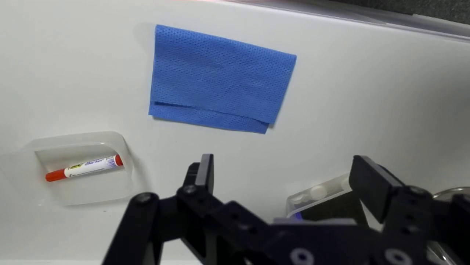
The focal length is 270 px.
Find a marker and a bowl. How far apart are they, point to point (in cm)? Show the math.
Marker: at (90, 167), depth ≈ 42.3 cm
Bowl: at (81, 141), depth ≈ 41.8 cm
Difference across the image ≈ 4.3 cm
Depth difference = 42.3 − 41.8 = 0.5 cm
Distance = √(difference across the image² + depth difference²) = √(4.3² + 0.5²) = 4.3 cm
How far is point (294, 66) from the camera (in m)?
0.37
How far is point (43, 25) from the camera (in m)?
0.33
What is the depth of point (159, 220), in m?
0.11
